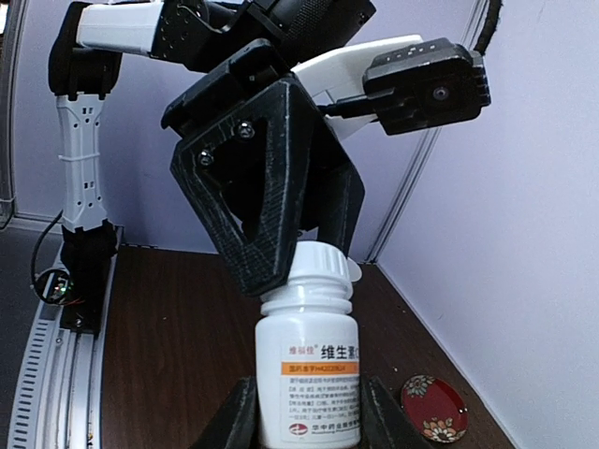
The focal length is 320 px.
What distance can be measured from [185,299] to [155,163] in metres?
0.295

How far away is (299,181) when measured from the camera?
4.15 inches

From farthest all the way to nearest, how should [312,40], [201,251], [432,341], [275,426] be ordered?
[201,251] > [432,341] > [312,40] > [275,426]

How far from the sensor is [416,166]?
85.7cm

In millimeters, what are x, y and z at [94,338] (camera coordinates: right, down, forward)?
(-328, 181, 399)

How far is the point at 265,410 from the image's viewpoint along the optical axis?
0.077 metres

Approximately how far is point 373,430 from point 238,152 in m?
0.108

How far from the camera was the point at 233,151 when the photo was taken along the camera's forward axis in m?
0.123

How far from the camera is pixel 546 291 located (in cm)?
50.1

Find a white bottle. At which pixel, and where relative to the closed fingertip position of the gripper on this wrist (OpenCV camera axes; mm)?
(309, 365), offset (0, -16, -13)

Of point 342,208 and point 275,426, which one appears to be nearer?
point 275,426

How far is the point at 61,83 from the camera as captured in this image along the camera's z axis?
0.291m

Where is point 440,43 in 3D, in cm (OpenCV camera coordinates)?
(5.8, -7.6, 11.2)

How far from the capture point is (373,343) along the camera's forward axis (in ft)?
2.052

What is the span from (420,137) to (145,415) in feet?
2.899

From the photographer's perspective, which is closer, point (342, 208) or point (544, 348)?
point (342, 208)

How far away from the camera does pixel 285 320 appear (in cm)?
8.6

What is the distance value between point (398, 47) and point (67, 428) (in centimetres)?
50.2
